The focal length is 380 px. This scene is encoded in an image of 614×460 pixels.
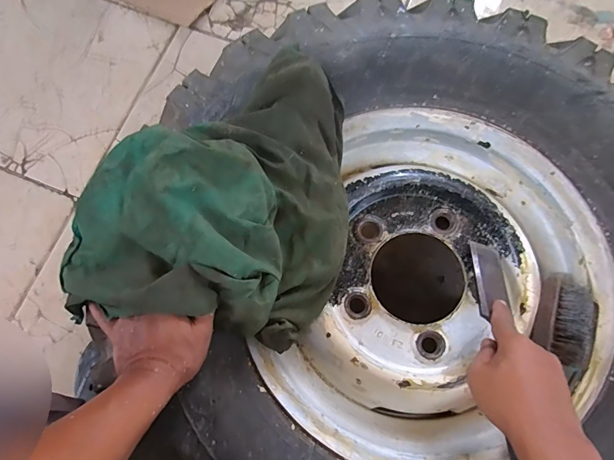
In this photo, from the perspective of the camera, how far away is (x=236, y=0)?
799 mm

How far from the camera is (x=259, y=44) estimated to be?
52.5 centimetres

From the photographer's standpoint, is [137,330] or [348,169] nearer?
[137,330]

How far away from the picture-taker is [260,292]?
392mm

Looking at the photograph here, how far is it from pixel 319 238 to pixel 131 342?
0.738 feet

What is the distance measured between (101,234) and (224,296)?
5.36 inches

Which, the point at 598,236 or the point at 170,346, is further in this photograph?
the point at 598,236

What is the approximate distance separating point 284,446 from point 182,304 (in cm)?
18.1

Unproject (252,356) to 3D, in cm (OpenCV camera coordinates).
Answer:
(-6.2, 14.3, 41.7)

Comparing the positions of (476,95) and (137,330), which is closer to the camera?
(137,330)

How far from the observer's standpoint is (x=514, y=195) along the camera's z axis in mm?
542

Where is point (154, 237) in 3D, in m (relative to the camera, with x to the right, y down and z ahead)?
(-0.148, 0.008, 0.360)

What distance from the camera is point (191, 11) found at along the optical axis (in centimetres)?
77.9

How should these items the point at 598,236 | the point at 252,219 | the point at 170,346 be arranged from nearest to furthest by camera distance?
the point at 170,346 → the point at 252,219 → the point at 598,236

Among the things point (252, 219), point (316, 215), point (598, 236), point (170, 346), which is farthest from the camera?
point (598, 236)

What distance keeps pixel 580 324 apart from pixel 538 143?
0.226 m

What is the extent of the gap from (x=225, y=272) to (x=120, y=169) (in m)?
0.152

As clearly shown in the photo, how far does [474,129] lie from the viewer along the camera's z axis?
523 mm

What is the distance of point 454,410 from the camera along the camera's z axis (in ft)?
1.503

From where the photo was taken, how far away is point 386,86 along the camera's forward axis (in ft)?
1.674

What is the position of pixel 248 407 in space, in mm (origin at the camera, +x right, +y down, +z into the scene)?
(-62, 187, 387)

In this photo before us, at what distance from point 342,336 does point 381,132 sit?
0.901 ft

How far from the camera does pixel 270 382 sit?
41.5 cm
